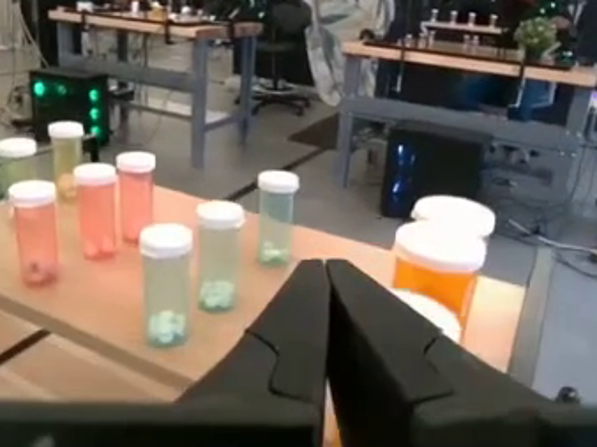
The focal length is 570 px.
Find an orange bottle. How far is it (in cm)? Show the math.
Pixel: (94, 175)
Endpoints: (95, 163), (95, 258)
Span in the image = 258 - 163 = 95 px
Actual span ≈ 6.8 cm
Distance = focal length · actual span / span in the image = 570 · 6.8 / 95 = 40.8 cm
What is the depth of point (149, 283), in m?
0.301
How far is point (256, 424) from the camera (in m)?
0.034
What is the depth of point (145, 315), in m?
0.312
